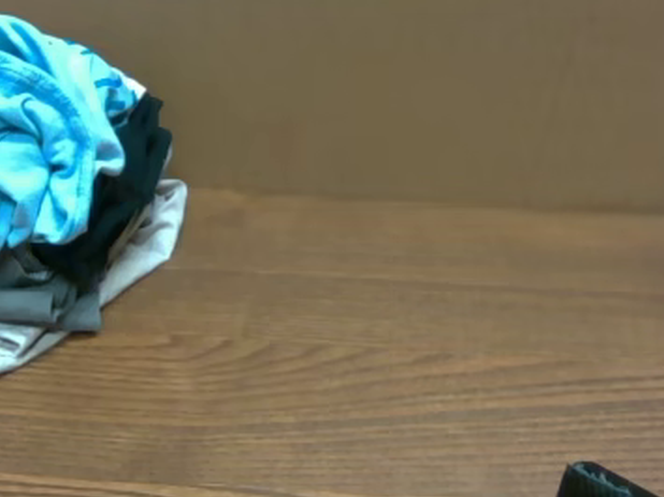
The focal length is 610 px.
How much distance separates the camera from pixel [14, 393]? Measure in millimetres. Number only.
333
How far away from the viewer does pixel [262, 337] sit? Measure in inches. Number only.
15.9
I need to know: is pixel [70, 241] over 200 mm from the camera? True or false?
true
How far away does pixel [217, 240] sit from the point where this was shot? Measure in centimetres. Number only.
52.2
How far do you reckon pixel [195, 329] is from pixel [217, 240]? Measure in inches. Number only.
5.3
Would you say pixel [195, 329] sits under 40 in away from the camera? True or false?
true
